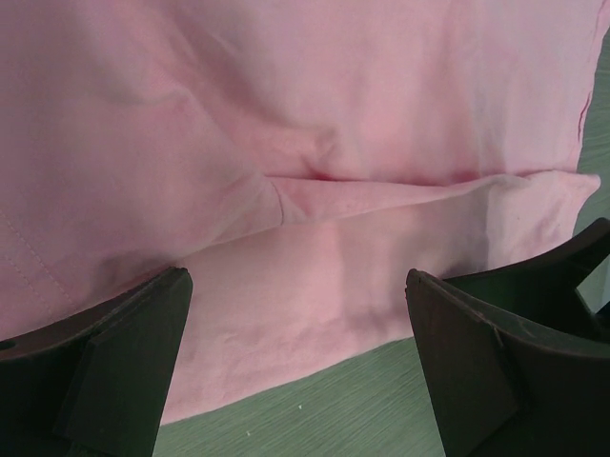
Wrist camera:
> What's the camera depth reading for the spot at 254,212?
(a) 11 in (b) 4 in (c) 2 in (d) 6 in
(d) 6 in
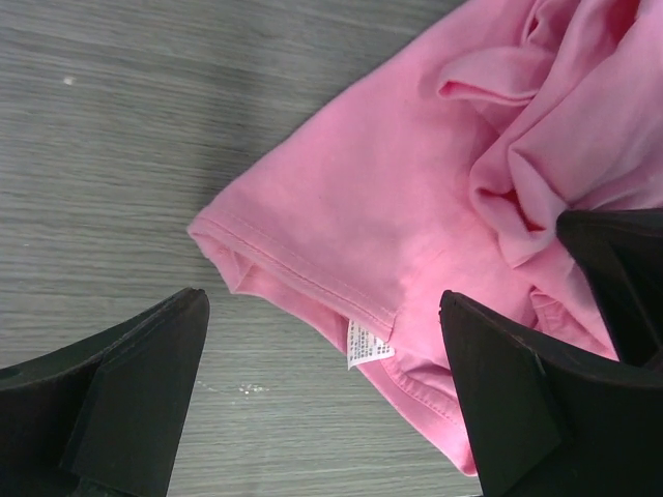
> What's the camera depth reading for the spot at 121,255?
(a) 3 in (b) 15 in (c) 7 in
(c) 7 in
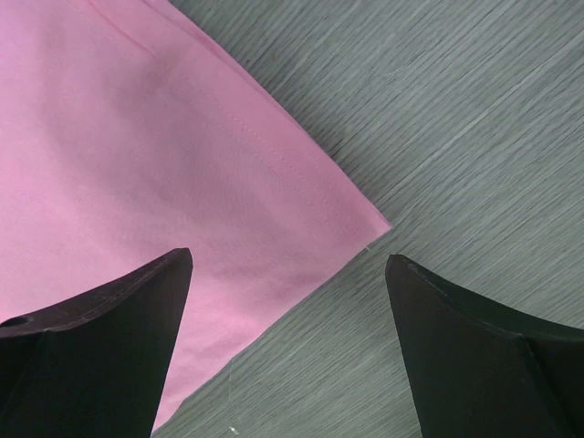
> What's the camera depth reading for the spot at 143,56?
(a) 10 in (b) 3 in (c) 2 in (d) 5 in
(d) 5 in
